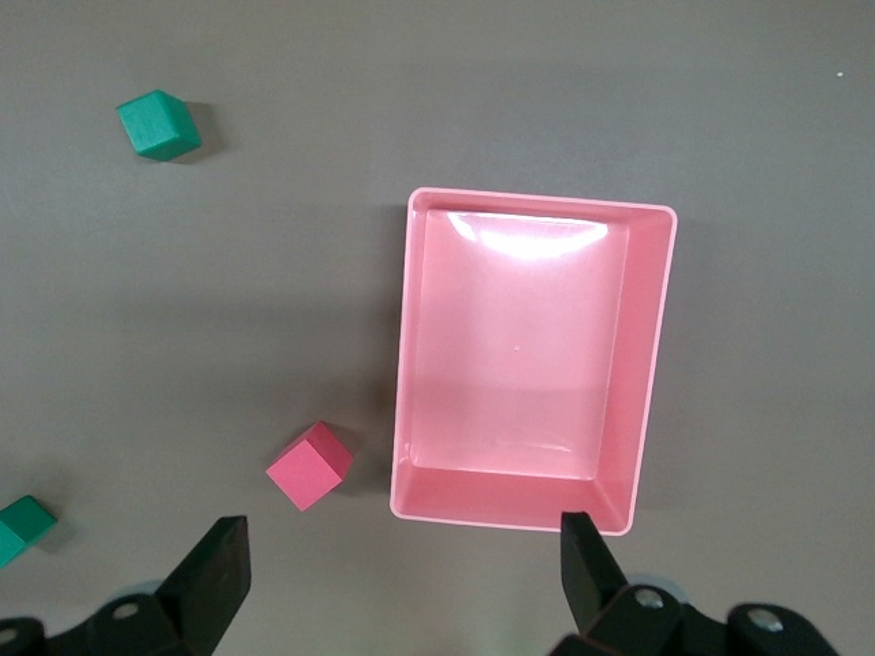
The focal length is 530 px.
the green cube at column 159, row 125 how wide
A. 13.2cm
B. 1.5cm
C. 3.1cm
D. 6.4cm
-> D
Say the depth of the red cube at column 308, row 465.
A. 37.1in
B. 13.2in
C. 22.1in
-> C
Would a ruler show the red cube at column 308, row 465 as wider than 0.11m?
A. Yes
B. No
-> B
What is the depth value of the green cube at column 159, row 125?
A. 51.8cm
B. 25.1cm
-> A
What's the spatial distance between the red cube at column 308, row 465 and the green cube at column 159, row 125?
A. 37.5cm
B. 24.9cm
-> A
